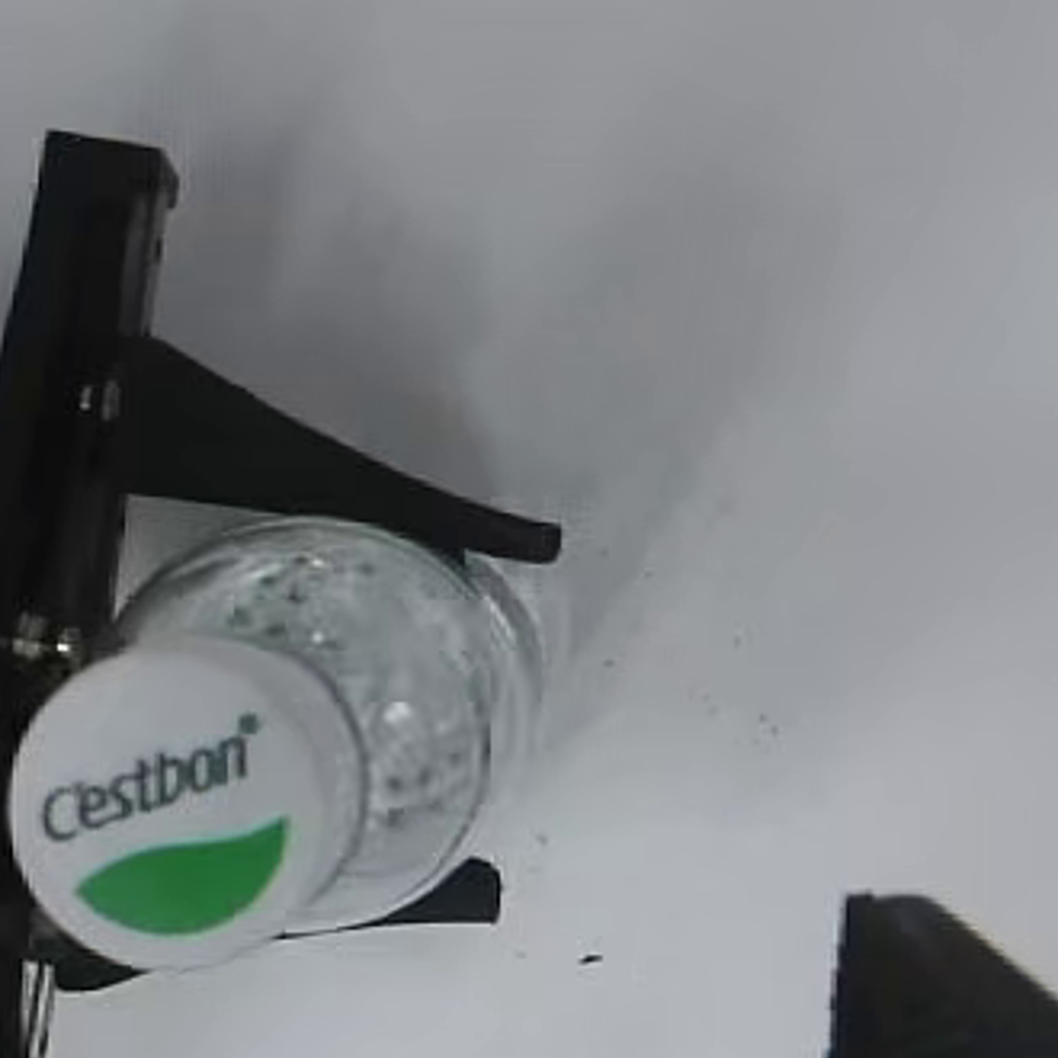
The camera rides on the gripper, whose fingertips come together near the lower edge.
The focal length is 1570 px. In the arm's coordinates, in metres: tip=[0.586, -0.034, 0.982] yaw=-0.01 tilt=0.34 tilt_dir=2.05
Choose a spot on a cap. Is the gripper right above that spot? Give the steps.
Cap: at (177, 825)
Where the gripper would land: (569, 692)
Offset right in the picture ≈ -0.028 m
Offset up in the picture ≈ 0.009 m (as if seen from straight overhead; perspective puts the point's pixel below the landing spot)
Picture right, in the arm's axes = (cos(yaw), sin(yaw)) = (cos(-0.01), sin(-0.01)) = (1.000, -0.010)
Picture up, in the arm's axes = (-sin(yaw), cos(yaw)) = (0.010, 1.000)
Move = offset right · picture right + offset up · picture up = -0.028 · (1.000, -0.010) + 0.009 · (0.010, 1.000) = (-0.028, 0.009) m
New position = tip + move = (0.586, -0.034) + (-0.028, 0.009) = (0.558, -0.025) m
Distance to move = √((-0.028)² + 0.009²) = 0.029 m
Lined up (within 0.02 m)? 0.029 ≥ 0.02, so no
